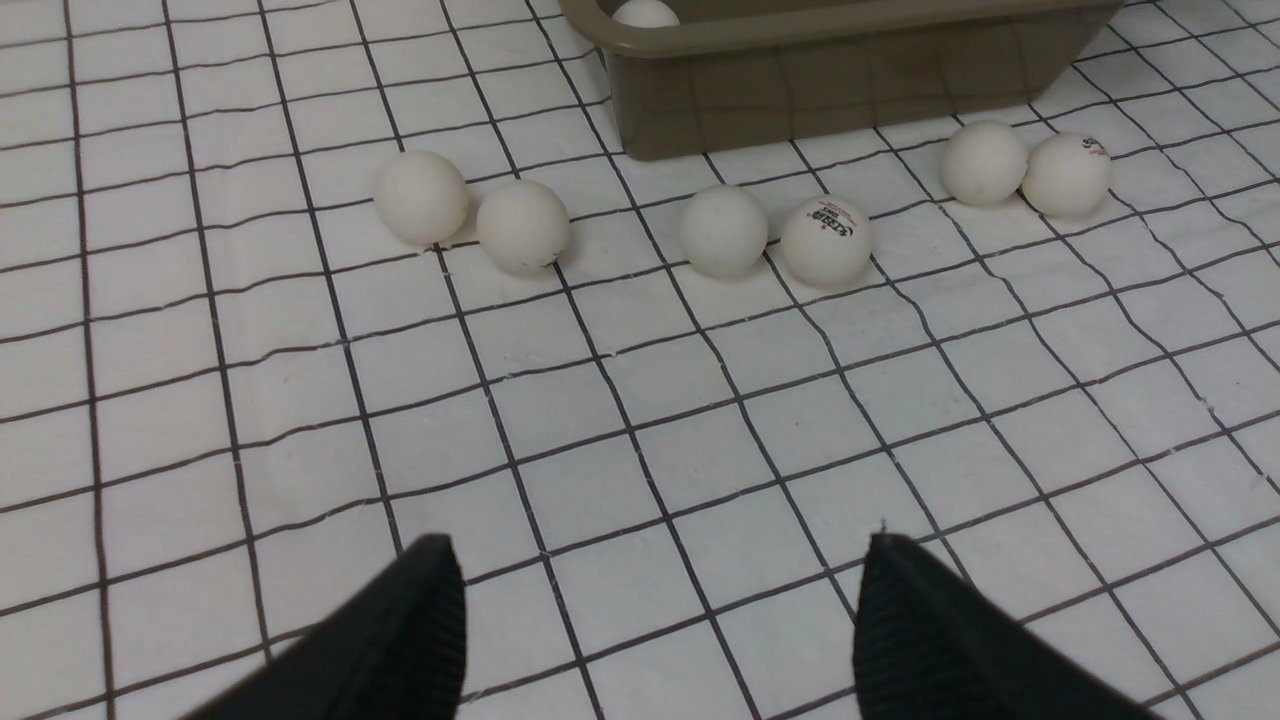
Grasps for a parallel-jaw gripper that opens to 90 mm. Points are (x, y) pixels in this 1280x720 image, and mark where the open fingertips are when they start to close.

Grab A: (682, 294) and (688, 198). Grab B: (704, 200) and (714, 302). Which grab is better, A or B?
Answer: B

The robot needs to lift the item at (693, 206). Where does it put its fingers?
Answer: [[672, 223], [745, 288]]

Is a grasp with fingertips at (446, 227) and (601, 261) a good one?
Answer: No

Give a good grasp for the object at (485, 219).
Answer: [[459, 268], [590, 231]]

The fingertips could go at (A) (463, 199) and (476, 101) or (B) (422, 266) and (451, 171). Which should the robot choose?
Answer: B

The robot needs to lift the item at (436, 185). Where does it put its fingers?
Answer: [[350, 226], [485, 183]]

